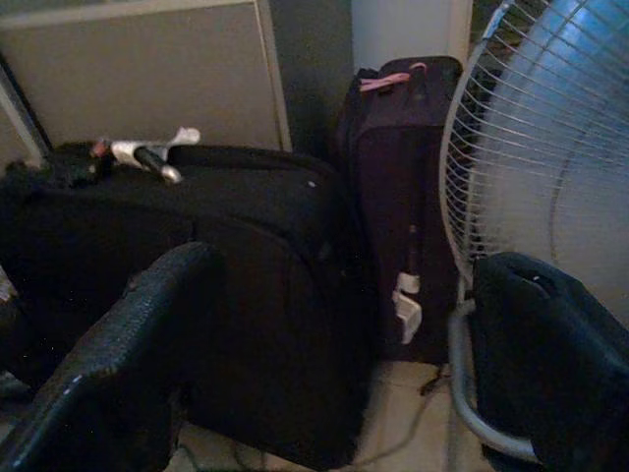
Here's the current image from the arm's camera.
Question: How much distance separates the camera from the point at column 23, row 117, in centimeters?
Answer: 87.1 cm

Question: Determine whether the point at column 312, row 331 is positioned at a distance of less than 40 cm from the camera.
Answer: no

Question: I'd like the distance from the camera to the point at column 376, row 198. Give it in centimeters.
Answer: 69.4 cm

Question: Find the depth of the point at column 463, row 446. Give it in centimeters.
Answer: 77.3 cm

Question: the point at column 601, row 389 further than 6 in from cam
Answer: no

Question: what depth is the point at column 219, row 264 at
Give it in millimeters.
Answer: 95 mm

